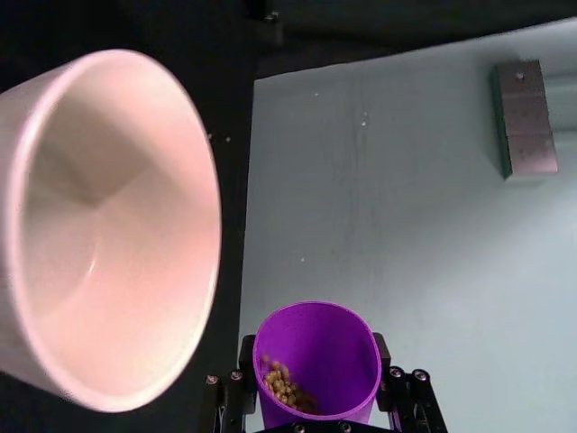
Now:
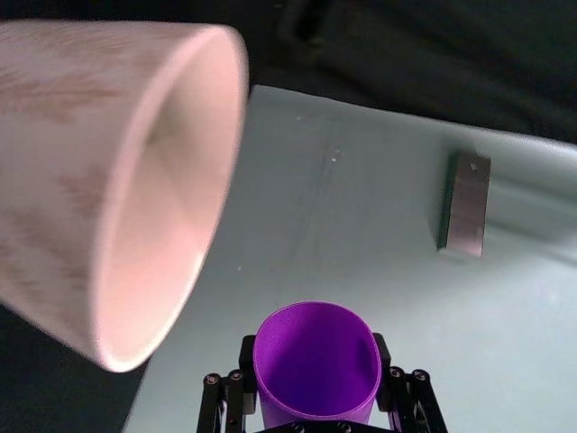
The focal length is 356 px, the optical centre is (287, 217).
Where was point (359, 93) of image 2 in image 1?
[366, 46]
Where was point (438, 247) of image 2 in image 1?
[505, 176]
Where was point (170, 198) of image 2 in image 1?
[166, 226]
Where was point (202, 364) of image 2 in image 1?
hidden
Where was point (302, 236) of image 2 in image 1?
[354, 210]
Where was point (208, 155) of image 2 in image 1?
[185, 173]
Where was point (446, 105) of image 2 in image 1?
[467, 22]
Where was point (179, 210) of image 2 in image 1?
[177, 234]
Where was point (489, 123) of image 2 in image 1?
[524, 20]
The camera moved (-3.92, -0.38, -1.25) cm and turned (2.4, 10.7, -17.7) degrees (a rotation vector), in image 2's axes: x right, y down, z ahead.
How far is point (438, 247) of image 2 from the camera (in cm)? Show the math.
Match in image 1: (505, 176)
Lens distortion: small
Without the rotation = (505, 176) rotated by (-2.4, -10.7, 17.7) degrees = (423, 246)
Shift in x = 423 − 438 = -15 px
Pixels from centre = 423 − 287 = 136 px
Depth = (focal length × move right − pixels from centre × move ahead) ÷ shift = (356 × (-3.92) − 136 × (-1.25)) ÷ (-15) = (-1395.52 − (-170)) ÷ (-15) = -1225.52 ÷ (-15) = 81.7 cm
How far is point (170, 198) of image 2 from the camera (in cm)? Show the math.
Match in image 1: (166, 226)
Lens distortion: small
Without the rotation = (166, 226) rotated by (-2.4, -10.7, 17.7) degrees = (88, 191)
Shift in x = 88 − 170 = -82 px
Pixels from centre = 88 − 287 = -199 px
Depth = (focal length × move right − pixels from centre × move ahead) ÷ shift = (356 × (-3.92) − (-199) × (-1.25)) ÷ (-82) = (-1395.52 − 248.75) ÷ (-82) = -1644.27 ÷ (-82) = 20.1 cm
